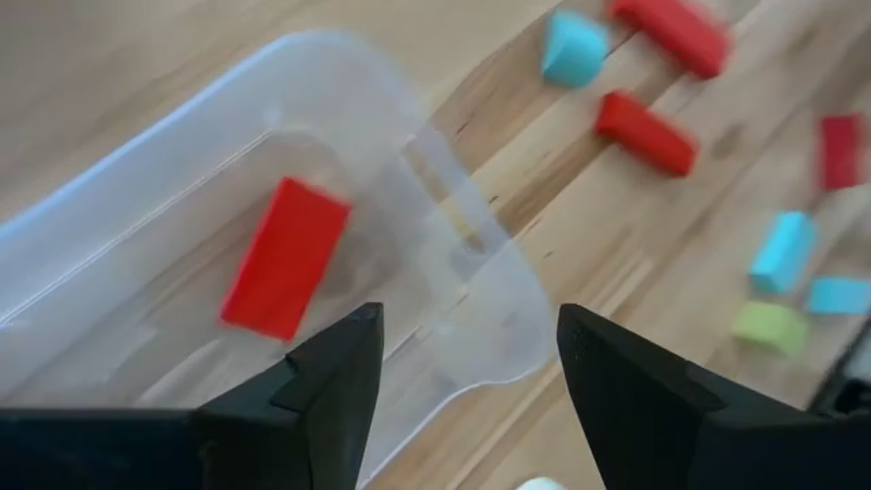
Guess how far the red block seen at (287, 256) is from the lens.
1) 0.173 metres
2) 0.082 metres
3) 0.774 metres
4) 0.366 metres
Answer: 1
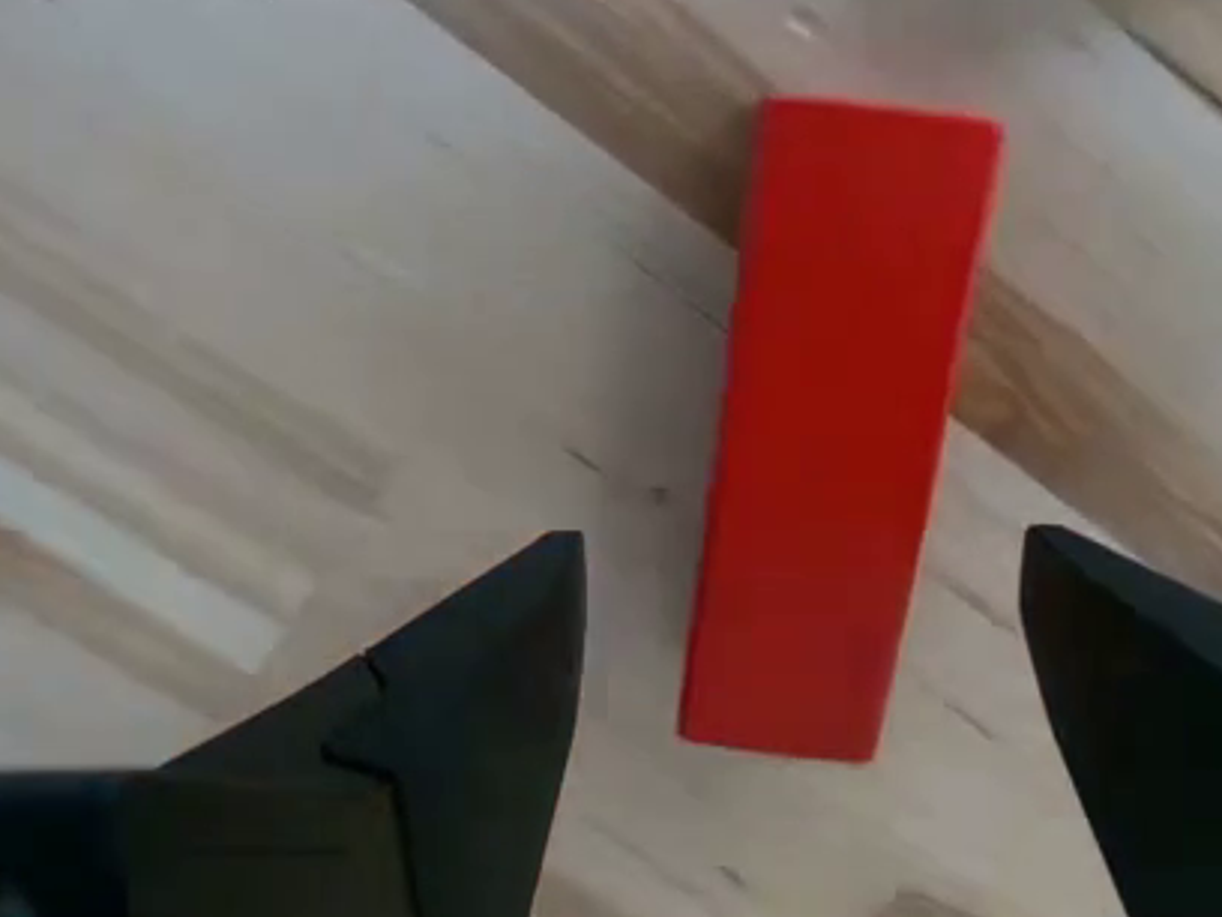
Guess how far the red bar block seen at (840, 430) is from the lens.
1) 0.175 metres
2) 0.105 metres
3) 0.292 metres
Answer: 2
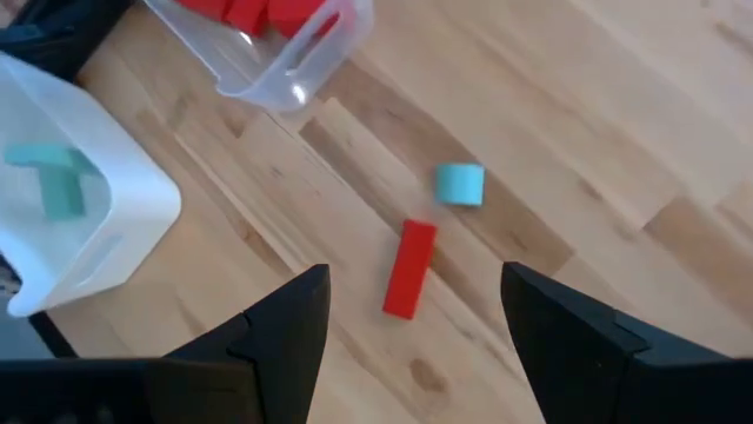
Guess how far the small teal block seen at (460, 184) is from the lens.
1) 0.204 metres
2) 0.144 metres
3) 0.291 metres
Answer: 3
